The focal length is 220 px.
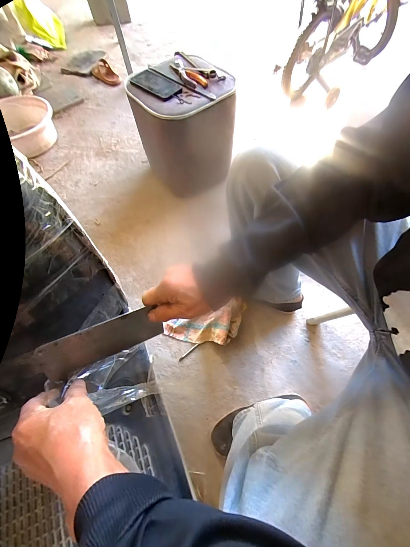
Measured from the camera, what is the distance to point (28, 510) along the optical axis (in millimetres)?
270

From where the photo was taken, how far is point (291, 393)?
598 millimetres

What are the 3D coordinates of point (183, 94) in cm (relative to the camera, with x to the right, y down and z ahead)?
(-6.0, -49.7, 61.8)

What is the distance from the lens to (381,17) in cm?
108.5

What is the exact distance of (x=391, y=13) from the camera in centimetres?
102.6

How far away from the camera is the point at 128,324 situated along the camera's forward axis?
0.973 ft

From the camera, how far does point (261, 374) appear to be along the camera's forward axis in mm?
619

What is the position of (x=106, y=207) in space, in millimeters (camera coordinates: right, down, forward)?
(-380, -253, 856)

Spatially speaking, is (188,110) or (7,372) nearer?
(7,372)

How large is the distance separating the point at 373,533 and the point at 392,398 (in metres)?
0.14

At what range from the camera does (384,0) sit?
1.00 meters

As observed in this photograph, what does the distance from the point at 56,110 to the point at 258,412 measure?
1.43 m

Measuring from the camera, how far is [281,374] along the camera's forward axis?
62.0 cm

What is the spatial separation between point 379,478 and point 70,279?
1.204 ft

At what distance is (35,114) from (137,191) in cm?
56.9

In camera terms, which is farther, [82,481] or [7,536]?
[7,536]

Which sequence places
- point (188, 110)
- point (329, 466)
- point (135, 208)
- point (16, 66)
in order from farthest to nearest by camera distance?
point (16, 66)
point (135, 208)
point (188, 110)
point (329, 466)

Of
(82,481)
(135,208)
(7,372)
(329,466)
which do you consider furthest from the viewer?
(135,208)

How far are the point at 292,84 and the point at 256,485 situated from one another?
146.9 centimetres

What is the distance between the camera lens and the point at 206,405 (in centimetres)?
58.6

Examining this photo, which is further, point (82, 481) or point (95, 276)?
point (95, 276)

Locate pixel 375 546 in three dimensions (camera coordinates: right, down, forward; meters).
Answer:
(0.130, 0.208, 0.170)

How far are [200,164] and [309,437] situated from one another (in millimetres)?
772
